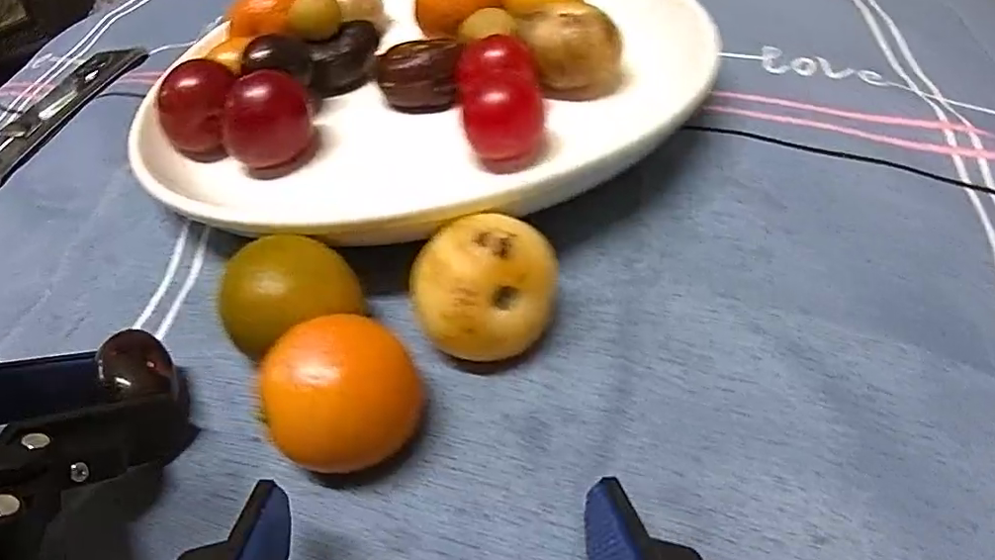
[request] Which way must the green fruit at (287, 292) move to reach the yellow fruit at (486, 284), left or right?
[reply] right
[request] Is the yellow fruit at (486, 284) wider than 1 inch across? True or false?
[reply] true
[request] Is the orange at (338, 391) supposed to come closer to the camera or go farther from the camera to get to the white plate at (391, 185)?
[reply] farther
[request] Which is it for the white plate at (391, 185) to reach the yellow fruit at (486, 284): farther from the camera, or closer to it?
[reply] closer
[request] left or right: which way should the orange at (338, 391) move to be centred horizontally in the shot?
[reply] right
[request] To get to the green fruit at (287, 292), what vertical direction in the photo does the orange at (338, 391) need to move in?
[reply] up
